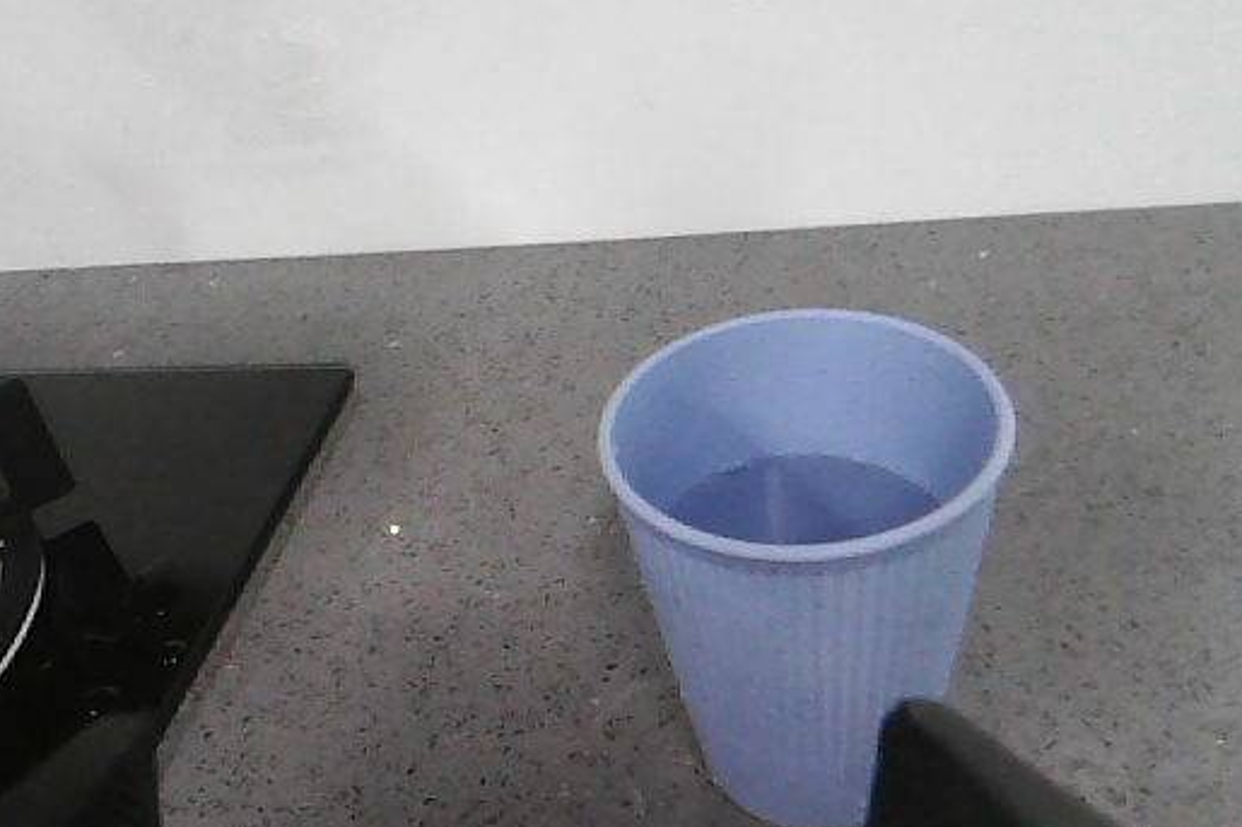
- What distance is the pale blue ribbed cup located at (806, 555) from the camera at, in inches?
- 8.4in.
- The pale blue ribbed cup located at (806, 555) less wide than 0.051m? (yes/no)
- No.
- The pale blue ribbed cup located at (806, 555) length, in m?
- 0.118m.
